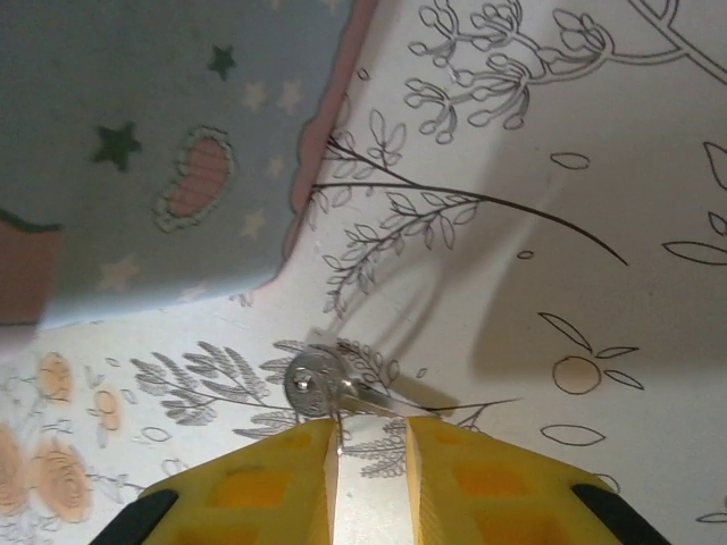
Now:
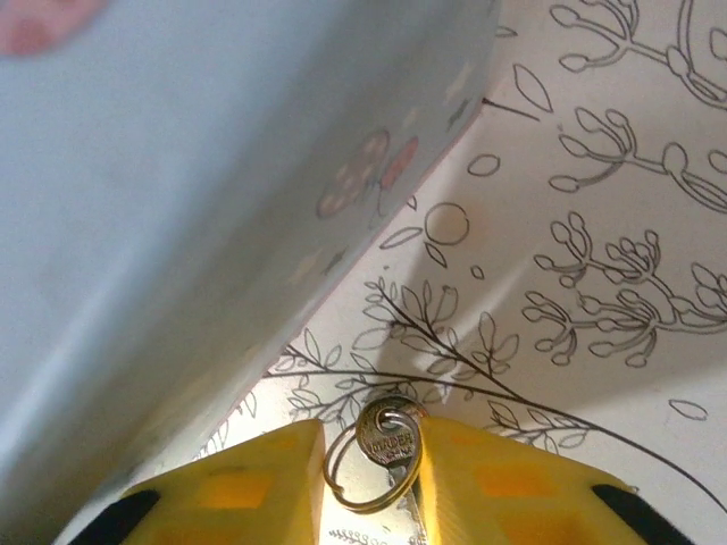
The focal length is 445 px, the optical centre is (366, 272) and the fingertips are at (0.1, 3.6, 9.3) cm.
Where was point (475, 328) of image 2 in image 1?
[367, 125]
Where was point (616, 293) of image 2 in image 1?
[485, 60]
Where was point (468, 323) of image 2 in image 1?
[360, 122]
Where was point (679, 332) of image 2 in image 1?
[551, 83]
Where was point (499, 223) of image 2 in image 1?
[375, 23]
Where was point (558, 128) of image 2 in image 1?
out of view
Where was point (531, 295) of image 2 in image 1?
[410, 83]
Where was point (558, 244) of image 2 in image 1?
[427, 28]
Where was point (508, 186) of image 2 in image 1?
out of view
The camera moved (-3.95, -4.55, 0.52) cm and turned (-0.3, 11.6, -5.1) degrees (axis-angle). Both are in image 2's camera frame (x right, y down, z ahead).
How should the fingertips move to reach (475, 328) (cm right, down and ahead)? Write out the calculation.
Match in image 1: (367, 125)
Lens distortion: small
With the camera's turn undone = (367, 125) rotated by (0.3, -11.6, 5.1) degrees = (289, 116)
Disparity in y = 116 - 328 = -212 px
Pixels from centre = 116 - 272 = -156 px
Depth = (focal length * move down - pixels from centre * move ahead) / disparity = (445 * (-4.55) - (-156) * 0.52) / (-212) = (-2024.75 - (-81.12)) / (-212) = -1943.63 / (-212) = 9.2 cm
Right of the camera = (x - centre x) * depth / focal length = (475 - 366) * 9.2 / 445 = 2.3 cm
Down from the camera = (y - centre y) * depth / focal length = (328 - 272) * 9.2 / 445 = 1.2 cm
Offset = (right, down, depth) - fingertips = (2.3, 1.2, 9.2) - (0.1, 3.6, 9.3) = (2.2, -2.4, -0.1) cm
Between the fingers? no
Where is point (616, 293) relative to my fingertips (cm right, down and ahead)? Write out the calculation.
Match in image 1: (485, 60)
Lens distortion: small
With the camera's turn undone = (485, 60) rotated by (0.3, -11.6, 5.1) degrees = (410, 72)
Disparity in y = 72 - 293 = -221 px
Pixels from centre = 72 - 272 = -200 px
Depth = (focal length * move down - pixels from centre * move ahead) / disparity = (445 * (-4.55) - (-200) * 0.52) / (-221) = (-2024.75 - (-104)) / (-221) = -1920.75 / (-221) = 8.7 cm
Right of the camera = (x - centre x) * depth / focal length = (616 - 366) * 8.7 / 445 = 4.9 cm
Down from the camera = (y - centre y) * depth / focal length = (293 - 272) * 8.7 / 445 = 0.4 cm
Offset = (right, down, depth) - fingertips = (4.9, 0.4, 8.7) - (0.1, 3.6, 9.3) = (4.8, -3.2, -0.6) cm
Between the fingers? no
